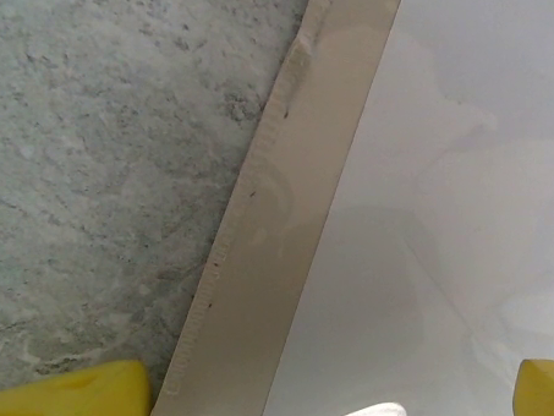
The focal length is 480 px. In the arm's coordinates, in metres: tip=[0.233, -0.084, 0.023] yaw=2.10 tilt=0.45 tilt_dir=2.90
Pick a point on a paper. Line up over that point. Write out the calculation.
Paper: at (519, 217)
Going straight down, the gripper lands at: (317, 365)
Offset right in the image ~ 0.046 m
Offset up in the image ~ 0.030 m
Image right, in the arm's axes = (cos(yaw), sin(yaw)) = (cos(2.10), sin(2.10)) = (-0.505, 0.863)
Image up, in the arm's axes = (-sin(yaw), cos(yaw)) = (-0.863, -0.505)
Move = offset right * image right + offset up * image up = 0.046 * (-0.505, 0.863) + 0.030 * (-0.863, -0.505) = (-0.049, 0.025) m
Goal = tip + move = (0.233, -0.084) + (-0.049, 0.025) = (0.184, -0.059) m
Length of the move = sqrt((-0.049)**2 + 0.025**2) = 0.055 m
Lined up before the move (within 0.02 m)? 0.055 >= 0.02, so no
